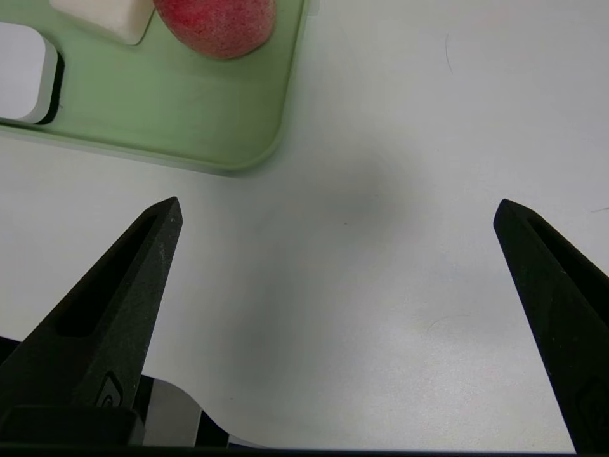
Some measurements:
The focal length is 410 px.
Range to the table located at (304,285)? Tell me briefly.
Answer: 10.1 in, roughly.
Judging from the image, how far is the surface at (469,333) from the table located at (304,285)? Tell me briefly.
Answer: Roughly 4.0 in in a straight line.
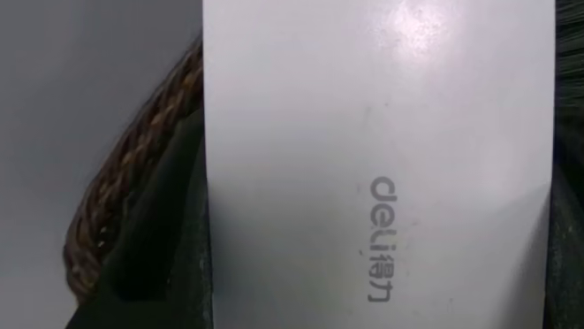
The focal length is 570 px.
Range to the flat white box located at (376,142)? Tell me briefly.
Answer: 4.2 in, roughly.
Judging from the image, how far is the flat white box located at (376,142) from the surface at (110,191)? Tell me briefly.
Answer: Roughly 5.8 in in a straight line.
